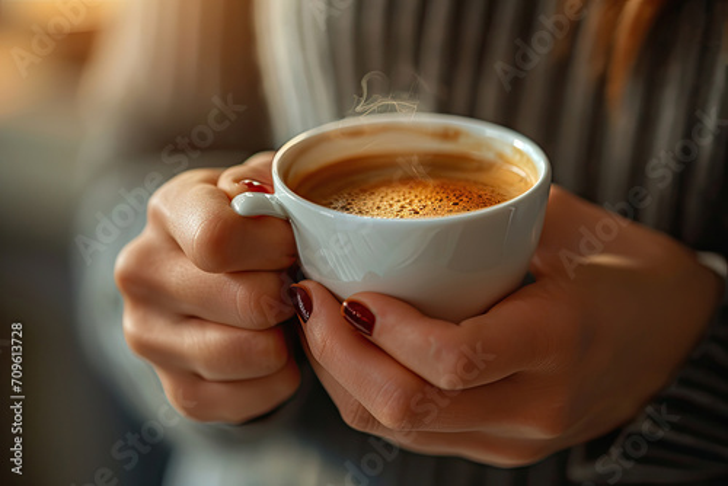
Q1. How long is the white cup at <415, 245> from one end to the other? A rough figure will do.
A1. 85 mm

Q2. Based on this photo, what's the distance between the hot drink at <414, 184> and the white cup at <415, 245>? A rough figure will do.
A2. 73 mm

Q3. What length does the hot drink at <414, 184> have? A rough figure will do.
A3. 83 mm

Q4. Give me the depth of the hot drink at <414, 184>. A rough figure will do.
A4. 280 mm

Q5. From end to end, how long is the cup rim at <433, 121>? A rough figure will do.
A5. 87 mm

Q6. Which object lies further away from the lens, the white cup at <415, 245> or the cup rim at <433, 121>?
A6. the cup rim

